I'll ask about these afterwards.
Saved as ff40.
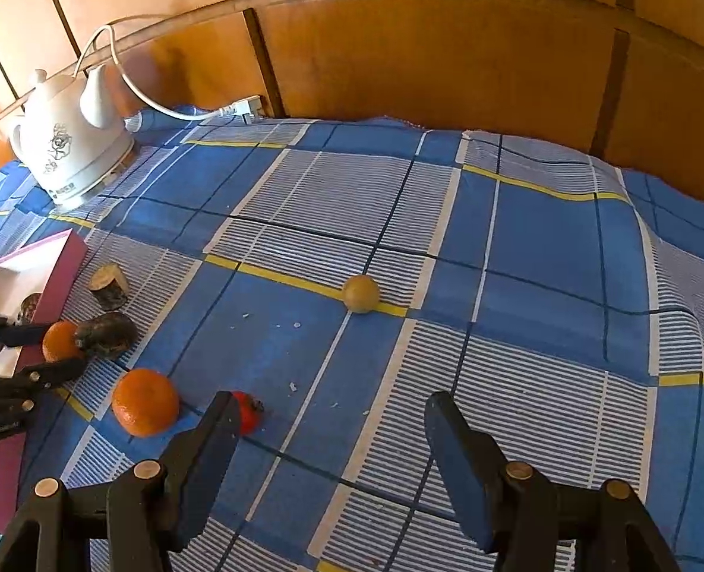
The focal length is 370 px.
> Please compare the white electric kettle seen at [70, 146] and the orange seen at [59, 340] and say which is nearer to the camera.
the orange
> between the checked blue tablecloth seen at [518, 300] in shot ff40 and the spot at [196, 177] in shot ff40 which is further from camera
the spot at [196, 177] in shot ff40
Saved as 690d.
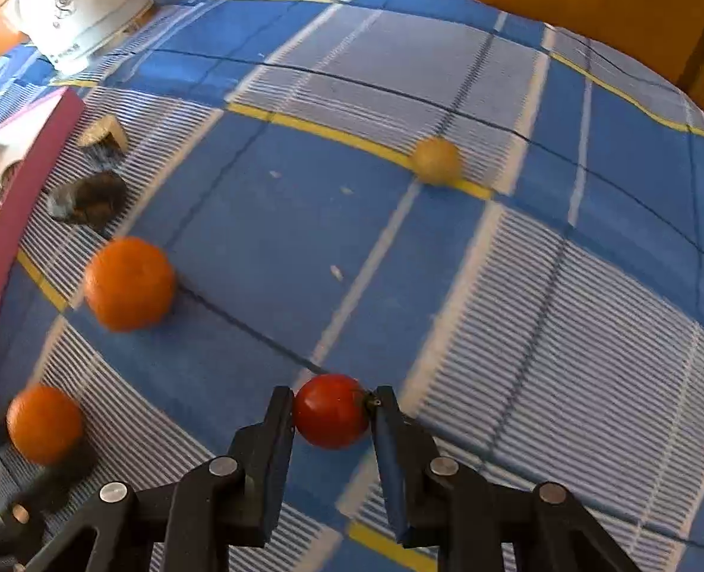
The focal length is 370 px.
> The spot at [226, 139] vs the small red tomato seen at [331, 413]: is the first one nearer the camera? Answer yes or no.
no
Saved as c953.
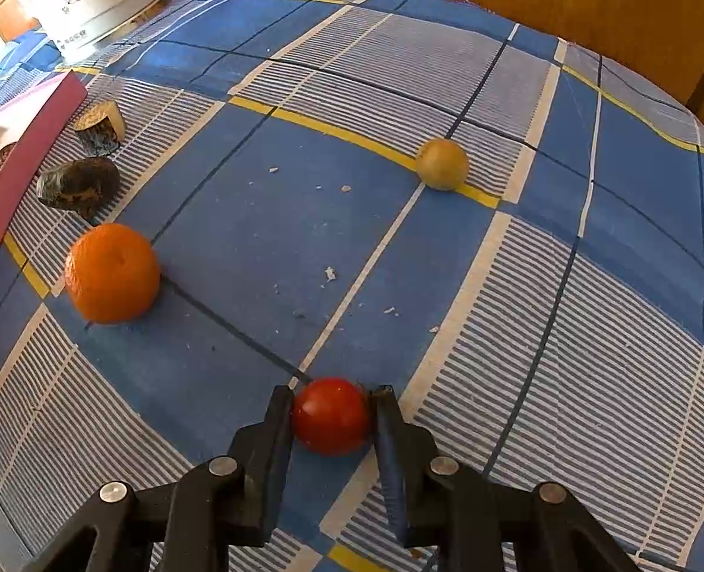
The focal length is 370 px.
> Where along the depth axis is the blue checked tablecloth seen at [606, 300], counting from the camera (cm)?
~13.4 cm
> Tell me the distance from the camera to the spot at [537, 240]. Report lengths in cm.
~14.7 cm
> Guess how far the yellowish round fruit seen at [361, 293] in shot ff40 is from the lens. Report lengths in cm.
~22.2 cm
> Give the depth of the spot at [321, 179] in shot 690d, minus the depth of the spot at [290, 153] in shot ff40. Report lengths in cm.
-17.9 cm
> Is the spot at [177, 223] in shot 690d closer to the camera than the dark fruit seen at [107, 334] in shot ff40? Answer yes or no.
yes
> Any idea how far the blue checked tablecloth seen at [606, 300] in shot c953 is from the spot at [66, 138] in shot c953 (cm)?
~35.5 cm
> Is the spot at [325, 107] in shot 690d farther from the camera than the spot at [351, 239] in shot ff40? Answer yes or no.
no
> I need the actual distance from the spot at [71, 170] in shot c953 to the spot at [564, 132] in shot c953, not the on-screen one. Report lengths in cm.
~26.5 cm
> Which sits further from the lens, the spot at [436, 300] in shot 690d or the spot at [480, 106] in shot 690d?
the spot at [480, 106] in shot 690d
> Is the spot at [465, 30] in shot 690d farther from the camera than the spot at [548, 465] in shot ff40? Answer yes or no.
yes
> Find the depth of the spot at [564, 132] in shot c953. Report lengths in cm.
~17.5 cm
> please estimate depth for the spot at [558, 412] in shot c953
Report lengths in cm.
~11.7 cm
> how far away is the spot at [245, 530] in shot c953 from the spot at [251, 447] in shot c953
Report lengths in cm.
~2.5 cm
